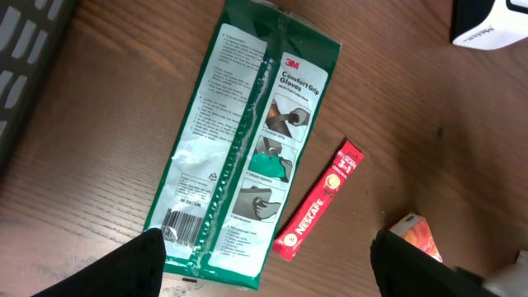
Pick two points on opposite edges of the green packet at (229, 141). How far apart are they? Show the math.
Physical span ≈ 13.1 cm
Endpoints: (182, 125), (297, 165)
Apparent span = √((297 - 182)² + (165 - 125)²) = 122 px
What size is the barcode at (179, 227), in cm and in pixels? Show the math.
Physical span ≈ 3.6 cm
Endpoints: (162, 222), (197, 233)
Apparent span = √((197 - 162)² + (233 - 222)²) = 37 px
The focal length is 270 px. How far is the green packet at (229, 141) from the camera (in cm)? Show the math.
Distance from the camera = focal length · physical span / apparent span = 270 · 13.1 / 122 = 29.0 cm
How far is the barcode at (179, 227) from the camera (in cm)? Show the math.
Distance from the camera = focal length · physical span / apparent span = 270 · 3.6 / 37 = 26.3 cm
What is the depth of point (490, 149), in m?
0.40
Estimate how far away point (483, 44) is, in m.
0.36
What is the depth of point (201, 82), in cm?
27.0
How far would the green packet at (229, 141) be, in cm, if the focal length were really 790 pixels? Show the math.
Distance from the camera = focal length · physical span / apparent span = 790 · 13.1 / 122 = 84.8 cm
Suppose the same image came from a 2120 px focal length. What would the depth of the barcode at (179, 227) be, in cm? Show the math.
Distance from the camera = focal length · physical span / apparent span = 2120 · 3.6 / 37 = 206.3 cm
